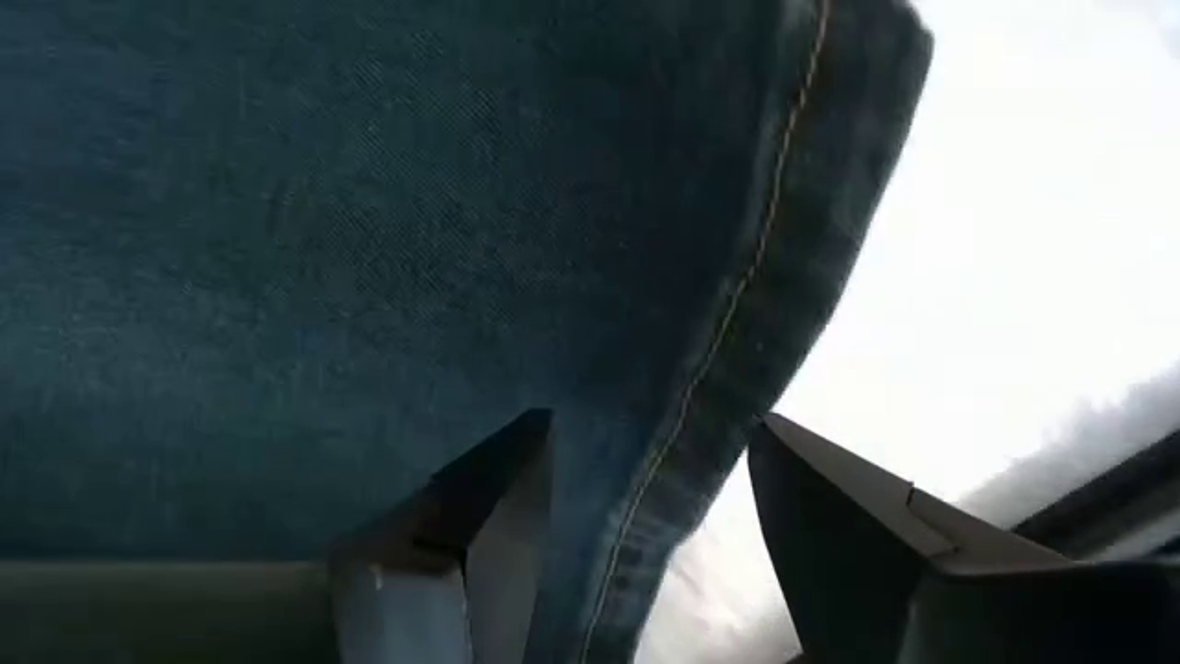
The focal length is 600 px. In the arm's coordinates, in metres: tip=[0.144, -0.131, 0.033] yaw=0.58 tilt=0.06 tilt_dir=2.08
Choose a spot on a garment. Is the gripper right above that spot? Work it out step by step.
Garment: at (391, 222)
Going straight down, the gripper lands at: (637, 381)
Error right in the picture ≈ -0.050 m
Error up in the picture ≈ 0.035 m
Picture right, in the arm's axes = (cos(yaw), sin(yaw)) = (cos(0.58), sin(0.58)) = (0.836, 0.548)
Picture up, in the arm's axes = (-sin(yaw), cos(yaw)) = (-0.548, 0.836)
Move = error right × picture right + error up × picture up = -0.050 × (0.836, 0.548) + 0.035 × (-0.548, 0.836) = (-0.061, 0.002) m
Goal = tip + move = (0.144, -0.131) + (-0.061, 0.002) = (0.083, -0.129) m
Distance to move = √((-0.061)² + 0.002²) = 0.061 m
Lined up (within 0.02 m)? 0.061 ≥ 0.02, so no
